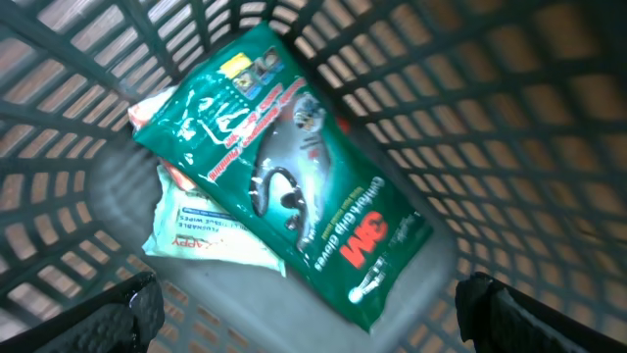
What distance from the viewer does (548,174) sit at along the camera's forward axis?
0.190m

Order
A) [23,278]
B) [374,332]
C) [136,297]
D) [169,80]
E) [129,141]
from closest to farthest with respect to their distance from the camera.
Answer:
1. [136,297]
2. [23,278]
3. [169,80]
4. [129,141]
5. [374,332]

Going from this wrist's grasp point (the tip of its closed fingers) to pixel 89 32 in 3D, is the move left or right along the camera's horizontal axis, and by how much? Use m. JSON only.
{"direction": "left", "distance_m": 0.105}

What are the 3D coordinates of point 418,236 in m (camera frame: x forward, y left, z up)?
(0.354, -0.116, -0.066)

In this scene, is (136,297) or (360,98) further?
(360,98)

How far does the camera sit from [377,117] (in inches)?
10.92

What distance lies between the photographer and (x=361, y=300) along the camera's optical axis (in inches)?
12.95

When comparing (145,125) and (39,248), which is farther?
(145,125)

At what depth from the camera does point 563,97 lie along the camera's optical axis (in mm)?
145

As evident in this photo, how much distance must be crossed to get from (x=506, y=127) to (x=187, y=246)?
25.4 centimetres

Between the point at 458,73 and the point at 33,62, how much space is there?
20.7 centimetres

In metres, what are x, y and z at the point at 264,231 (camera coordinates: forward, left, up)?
(0.285, 0.045, -0.049)

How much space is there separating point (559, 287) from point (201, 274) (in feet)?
1.040

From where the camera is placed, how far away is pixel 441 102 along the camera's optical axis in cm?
20.6

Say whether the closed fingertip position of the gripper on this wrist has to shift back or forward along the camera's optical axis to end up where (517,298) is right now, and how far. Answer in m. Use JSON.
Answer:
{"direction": "back", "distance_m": 0.020}

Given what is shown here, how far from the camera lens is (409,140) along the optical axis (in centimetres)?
27.1

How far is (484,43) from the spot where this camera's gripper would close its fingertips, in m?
0.141

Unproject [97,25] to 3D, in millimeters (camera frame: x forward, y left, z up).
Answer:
(147, 101, 71)

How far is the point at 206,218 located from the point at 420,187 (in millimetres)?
213

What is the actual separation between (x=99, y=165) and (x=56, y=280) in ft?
0.360

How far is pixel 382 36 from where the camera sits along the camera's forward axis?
19.8 cm

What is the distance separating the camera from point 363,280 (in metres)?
0.328

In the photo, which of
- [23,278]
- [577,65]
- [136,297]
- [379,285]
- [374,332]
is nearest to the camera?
[136,297]

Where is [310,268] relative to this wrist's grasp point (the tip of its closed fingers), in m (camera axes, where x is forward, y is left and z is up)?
(0.209, 0.003, -0.053)

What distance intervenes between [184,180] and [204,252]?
0.065 metres

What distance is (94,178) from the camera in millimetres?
266

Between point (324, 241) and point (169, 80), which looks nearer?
point (169, 80)
